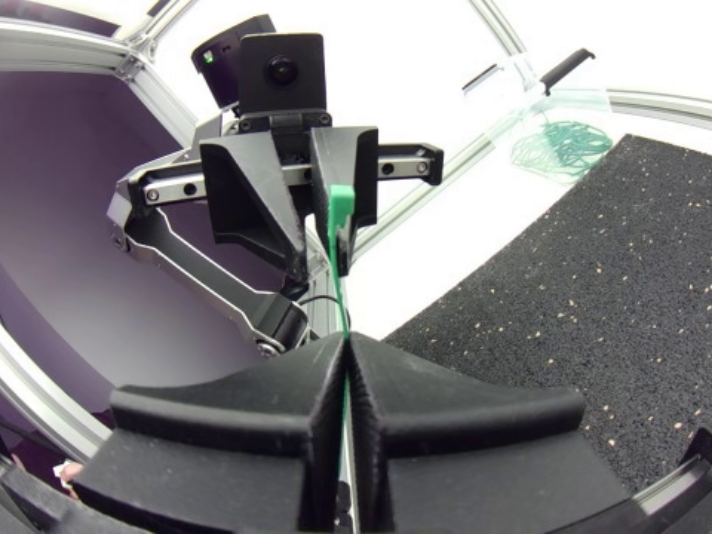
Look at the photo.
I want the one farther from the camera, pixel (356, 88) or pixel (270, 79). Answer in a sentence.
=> Comparing how far pixel (356, 88) and pixel (270, 79) are from the camera, the farther is pixel (356, 88).
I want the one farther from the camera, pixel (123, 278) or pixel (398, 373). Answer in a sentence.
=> Comparing how far pixel (123, 278) and pixel (398, 373) are from the camera, the farther is pixel (123, 278).
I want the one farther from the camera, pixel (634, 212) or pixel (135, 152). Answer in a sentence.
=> Comparing how far pixel (634, 212) and pixel (135, 152) are from the camera, the farther is pixel (135, 152).
